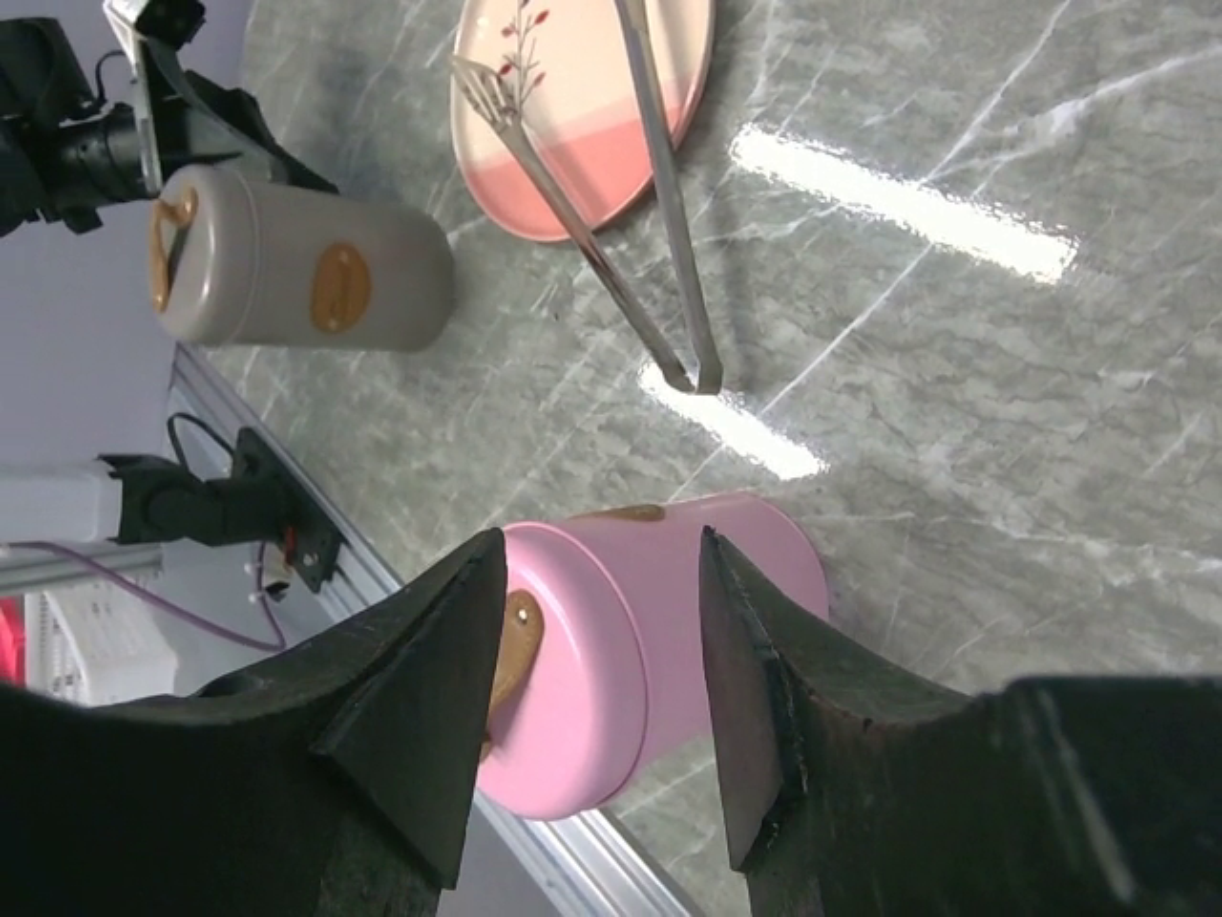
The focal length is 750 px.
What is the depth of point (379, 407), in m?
0.606
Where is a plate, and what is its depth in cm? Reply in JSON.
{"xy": [575, 98], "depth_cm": 44.0}
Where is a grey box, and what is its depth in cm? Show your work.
Position in the image: (308, 258)
Edges: (298, 344), (304, 189)
Apparent size = √((304 − 298)² + (344 − 189)²) = 155 px
Actual size ≈ 9.5 cm
Distance from the camera = focal length × actual size / apparent size = 750 × 9.5 / 155 = 46.0 cm
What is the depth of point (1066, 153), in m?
0.289
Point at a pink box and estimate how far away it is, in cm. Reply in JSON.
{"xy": [631, 652], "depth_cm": 25.1}
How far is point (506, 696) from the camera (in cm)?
26.7
